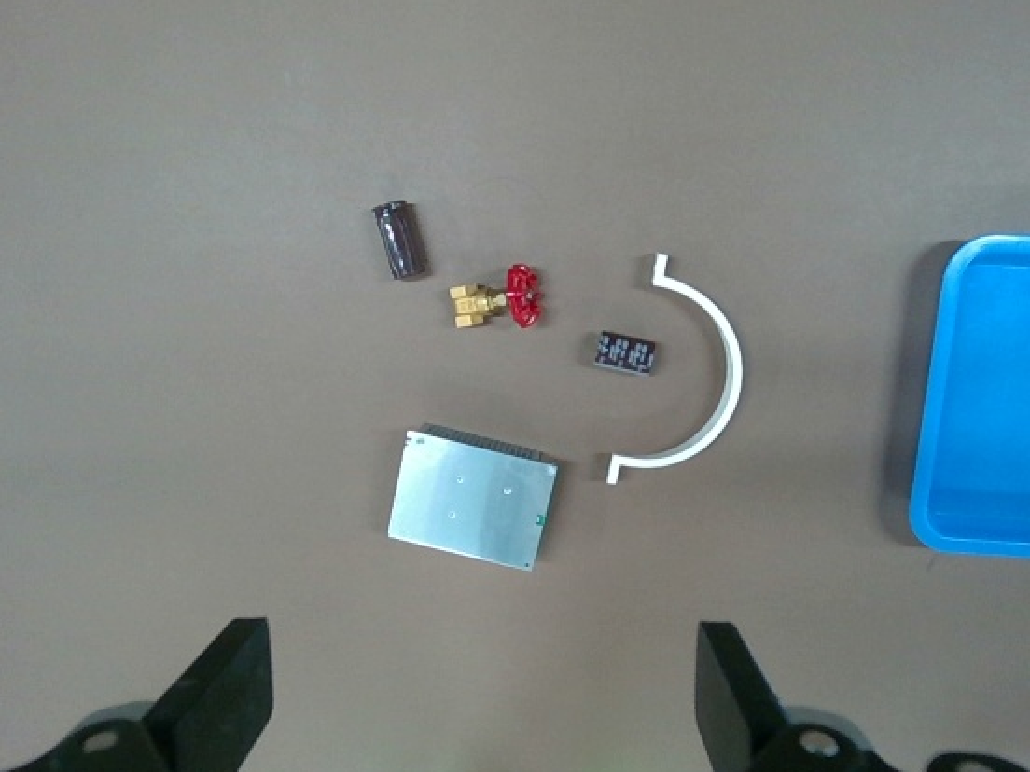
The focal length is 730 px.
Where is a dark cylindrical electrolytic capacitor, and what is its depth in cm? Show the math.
Position in the image: (396, 217)
Endpoints: (390, 202), (413, 276)
Size in the image = √((413 - 390)² + (276 - 202)²) = 77 px
Physical size ≈ 6.3 cm
Distance = focal length · physical size / size in the image = 730 · 6.3 / 77 = 59.7 cm
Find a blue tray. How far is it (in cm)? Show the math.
Position in the image: (1017, 459)
Endpoints: (1014, 555), (1025, 238)
Size in the image = √((1025 - 1014)² + (555 - 238)²) = 317 px
Physical size ≈ 26.0 cm
Distance = focal length · physical size / size in the image = 730 · 26.0 / 317 = 59.9 cm
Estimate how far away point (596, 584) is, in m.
0.661
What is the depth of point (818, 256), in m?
0.597
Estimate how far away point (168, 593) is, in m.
0.693
